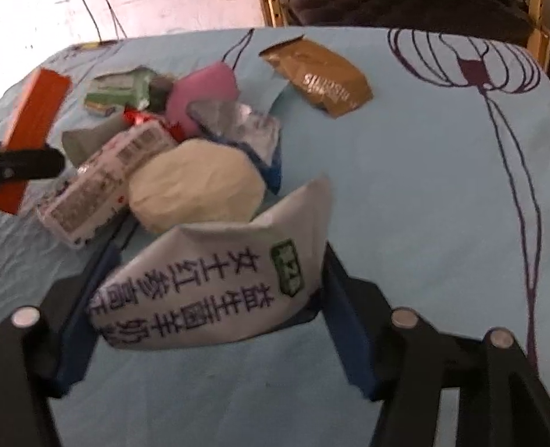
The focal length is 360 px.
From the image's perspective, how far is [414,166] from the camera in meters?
0.183

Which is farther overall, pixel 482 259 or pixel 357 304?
pixel 482 259

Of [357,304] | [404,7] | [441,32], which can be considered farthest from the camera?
[404,7]

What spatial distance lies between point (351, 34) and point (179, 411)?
0.306m

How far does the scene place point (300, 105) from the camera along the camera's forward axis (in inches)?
9.01

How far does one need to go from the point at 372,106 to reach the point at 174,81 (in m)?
0.140

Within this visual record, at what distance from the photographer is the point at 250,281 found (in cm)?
9.5

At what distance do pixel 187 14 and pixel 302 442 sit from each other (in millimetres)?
1620

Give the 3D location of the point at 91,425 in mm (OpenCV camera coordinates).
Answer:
(-66, 83, 111)

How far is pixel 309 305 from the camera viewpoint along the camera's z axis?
0.102 metres

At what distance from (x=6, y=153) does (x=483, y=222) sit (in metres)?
0.248

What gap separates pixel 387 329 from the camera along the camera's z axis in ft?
0.260

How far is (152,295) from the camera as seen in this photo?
0.087m

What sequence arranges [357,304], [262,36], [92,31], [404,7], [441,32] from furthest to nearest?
[92,31]
[404,7]
[441,32]
[262,36]
[357,304]

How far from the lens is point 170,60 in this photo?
0.973 ft

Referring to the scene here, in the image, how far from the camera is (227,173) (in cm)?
14.6

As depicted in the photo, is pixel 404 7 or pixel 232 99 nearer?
pixel 232 99

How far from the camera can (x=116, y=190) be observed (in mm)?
155

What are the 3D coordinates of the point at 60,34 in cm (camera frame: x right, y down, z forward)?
(-101.6, -88.8, 131.9)

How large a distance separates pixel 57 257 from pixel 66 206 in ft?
0.138

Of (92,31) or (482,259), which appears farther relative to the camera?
(92,31)

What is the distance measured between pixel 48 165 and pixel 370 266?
17.8 cm

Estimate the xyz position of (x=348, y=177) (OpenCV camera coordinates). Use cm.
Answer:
(3.9, -2.3, 18.5)
